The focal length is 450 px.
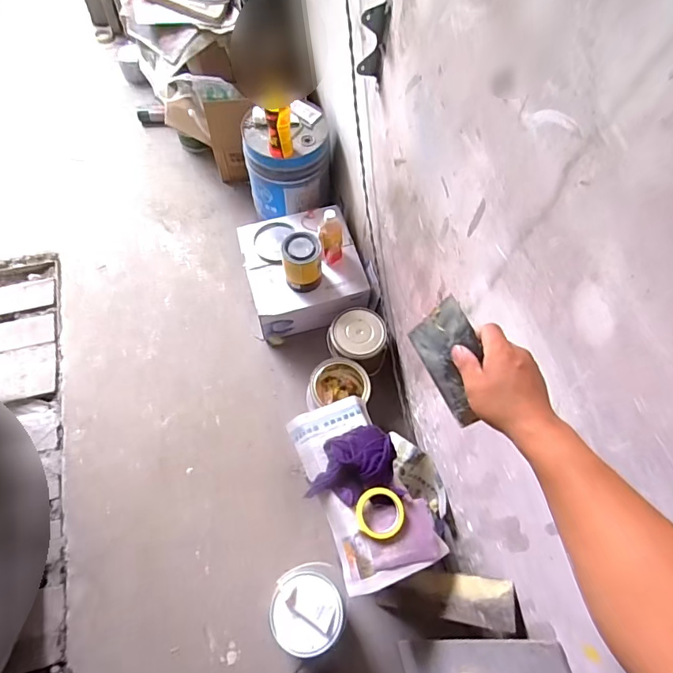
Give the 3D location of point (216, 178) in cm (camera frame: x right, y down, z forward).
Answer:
(-44.7, -59.2, 168.2)

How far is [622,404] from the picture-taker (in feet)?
1.63

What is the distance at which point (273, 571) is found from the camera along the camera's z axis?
1.12 metres

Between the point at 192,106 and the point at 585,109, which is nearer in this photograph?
the point at 585,109

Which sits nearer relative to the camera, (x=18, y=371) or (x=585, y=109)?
(x=585, y=109)

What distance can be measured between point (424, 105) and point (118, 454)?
1111mm

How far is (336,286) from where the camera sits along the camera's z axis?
1299 mm

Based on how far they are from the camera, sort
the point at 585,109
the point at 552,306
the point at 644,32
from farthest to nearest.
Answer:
1. the point at 552,306
2. the point at 585,109
3. the point at 644,32

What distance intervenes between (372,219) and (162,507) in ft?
3.02

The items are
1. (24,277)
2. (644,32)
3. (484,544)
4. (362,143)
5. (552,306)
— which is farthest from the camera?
(24,277)

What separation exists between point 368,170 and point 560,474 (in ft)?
3.06

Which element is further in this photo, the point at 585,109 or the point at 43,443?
the point at 43,443

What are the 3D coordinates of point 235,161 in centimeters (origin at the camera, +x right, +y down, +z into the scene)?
(-35.7, -62.1, 159.7)

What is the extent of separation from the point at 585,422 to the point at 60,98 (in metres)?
2.27

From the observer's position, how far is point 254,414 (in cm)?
130.0

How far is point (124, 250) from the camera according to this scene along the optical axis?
151.3 cm

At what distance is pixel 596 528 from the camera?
356 mm

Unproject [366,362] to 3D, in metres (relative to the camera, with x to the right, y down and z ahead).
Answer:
(0.080, 0.071, 1.227)

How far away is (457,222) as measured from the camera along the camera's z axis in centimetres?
77.2

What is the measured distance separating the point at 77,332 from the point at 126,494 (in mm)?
536

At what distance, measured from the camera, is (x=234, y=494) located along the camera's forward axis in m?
1.19

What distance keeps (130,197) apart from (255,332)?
751mm

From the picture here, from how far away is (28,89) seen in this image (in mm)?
1901
